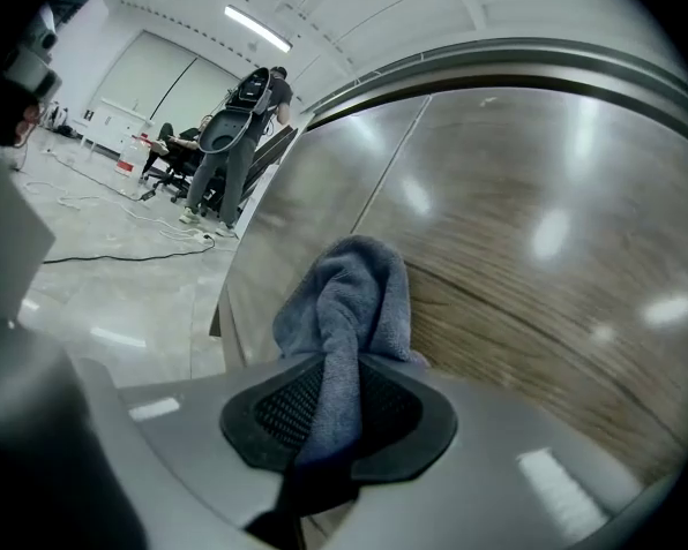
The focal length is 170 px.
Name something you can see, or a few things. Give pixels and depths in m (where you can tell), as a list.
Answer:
- cloth (351, 307): 0.109 m
- wood grain (547, 279)

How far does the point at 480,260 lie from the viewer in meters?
0.078

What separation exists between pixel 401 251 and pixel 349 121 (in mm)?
269

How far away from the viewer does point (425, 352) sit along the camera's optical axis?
85mm

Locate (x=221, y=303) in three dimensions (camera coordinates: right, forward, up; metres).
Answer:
(-0.336, 0.415, -0.080)

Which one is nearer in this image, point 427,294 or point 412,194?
point 427,294

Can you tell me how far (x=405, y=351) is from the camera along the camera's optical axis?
9.5 cm

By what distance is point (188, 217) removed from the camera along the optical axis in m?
1.205

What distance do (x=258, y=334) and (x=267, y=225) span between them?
0.203 meters

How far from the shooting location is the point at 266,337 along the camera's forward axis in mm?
207

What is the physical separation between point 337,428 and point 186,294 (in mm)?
750

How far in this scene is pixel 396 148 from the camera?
5.61 inches

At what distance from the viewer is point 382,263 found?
112 mm

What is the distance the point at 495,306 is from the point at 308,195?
9.56 inches

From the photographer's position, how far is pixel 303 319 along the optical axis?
0.421 ft

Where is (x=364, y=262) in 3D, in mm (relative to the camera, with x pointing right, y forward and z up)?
(14, 116, 9)

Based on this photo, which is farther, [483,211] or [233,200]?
[233,200]

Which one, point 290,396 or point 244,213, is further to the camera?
point 244,213
